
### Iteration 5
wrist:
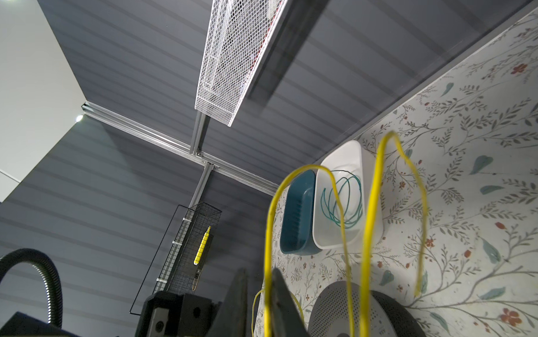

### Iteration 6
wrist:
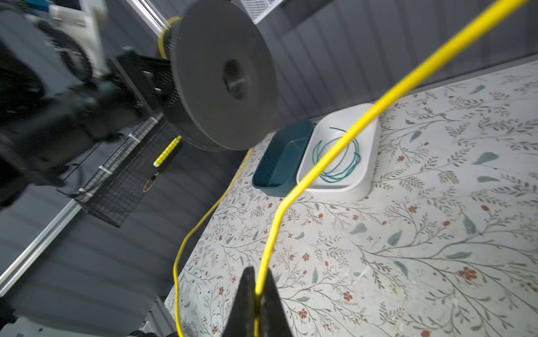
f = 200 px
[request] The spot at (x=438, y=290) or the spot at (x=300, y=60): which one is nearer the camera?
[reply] the spot at (x=438, y=290)
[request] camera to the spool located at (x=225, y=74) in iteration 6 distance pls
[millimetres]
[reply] ~284 mm
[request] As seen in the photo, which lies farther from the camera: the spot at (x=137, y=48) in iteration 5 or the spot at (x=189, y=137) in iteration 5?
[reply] the spot at (x=189, y=137) in iteration 5
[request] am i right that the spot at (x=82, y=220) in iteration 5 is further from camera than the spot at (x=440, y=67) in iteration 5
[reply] yes
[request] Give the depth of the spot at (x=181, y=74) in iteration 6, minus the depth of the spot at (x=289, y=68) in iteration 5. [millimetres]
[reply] -288 mm
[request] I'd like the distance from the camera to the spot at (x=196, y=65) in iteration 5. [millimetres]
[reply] ~555 mm
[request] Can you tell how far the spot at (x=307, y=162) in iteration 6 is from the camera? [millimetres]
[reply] ~520 mm
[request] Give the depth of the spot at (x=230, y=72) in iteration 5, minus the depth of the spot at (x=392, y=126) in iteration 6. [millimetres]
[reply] -87 mm
